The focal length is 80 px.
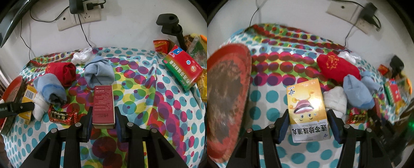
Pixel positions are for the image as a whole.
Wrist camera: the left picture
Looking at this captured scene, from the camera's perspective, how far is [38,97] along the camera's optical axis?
129 millimetres

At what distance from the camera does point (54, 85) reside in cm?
11.2

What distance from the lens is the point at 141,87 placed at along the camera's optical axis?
15.1 centimetres

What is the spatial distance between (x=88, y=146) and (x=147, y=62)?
24.1 centimetres

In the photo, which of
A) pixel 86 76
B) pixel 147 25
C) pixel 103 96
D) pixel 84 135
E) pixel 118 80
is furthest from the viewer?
pixel 147 25

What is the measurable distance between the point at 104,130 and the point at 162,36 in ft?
1.135

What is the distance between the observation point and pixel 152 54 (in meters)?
0.237

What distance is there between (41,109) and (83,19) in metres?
0.289

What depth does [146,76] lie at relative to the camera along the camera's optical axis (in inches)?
6.70

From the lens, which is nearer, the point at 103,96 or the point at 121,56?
the point at 103,96

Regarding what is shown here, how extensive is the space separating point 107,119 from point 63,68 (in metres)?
0.134

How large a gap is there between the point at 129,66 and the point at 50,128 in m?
0.230

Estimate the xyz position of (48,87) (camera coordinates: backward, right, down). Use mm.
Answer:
(-102, -83, 4)

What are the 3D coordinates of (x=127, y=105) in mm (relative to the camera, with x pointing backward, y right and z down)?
(-131, 41, 36)

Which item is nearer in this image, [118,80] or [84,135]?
[84,135]

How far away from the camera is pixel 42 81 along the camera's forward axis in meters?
0.109

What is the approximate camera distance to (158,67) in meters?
0.188

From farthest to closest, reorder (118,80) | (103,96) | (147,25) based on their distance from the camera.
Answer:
1. (147,25)
2. (118,80)
3. (103,96)

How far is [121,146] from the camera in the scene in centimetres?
8.5

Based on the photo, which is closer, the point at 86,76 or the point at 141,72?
the point at 86,76

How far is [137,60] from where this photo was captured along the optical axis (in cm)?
21.6

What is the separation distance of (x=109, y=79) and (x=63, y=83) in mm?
97

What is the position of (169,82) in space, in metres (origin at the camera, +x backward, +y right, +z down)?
(-0.149, 0.157, -0.006)
